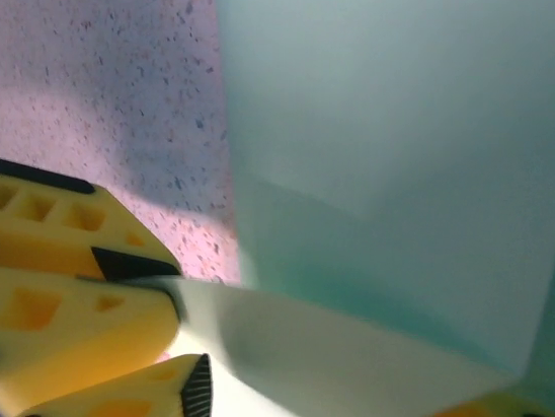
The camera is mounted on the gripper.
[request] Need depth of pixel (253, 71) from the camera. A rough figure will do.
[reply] roughly 111 millimetres
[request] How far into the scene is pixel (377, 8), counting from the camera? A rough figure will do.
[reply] roughly 83 millimetres
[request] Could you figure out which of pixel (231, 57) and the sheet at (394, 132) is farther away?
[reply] pixel (231, 57)
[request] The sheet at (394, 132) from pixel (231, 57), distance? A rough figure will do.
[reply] roughly 56 millimetres
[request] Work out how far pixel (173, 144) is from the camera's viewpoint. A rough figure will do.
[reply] roughly 145 millimetres
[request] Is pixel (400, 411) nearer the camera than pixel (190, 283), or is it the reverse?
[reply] pixel (400, 411)
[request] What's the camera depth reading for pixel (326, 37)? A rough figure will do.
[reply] roughly 92 millimetres
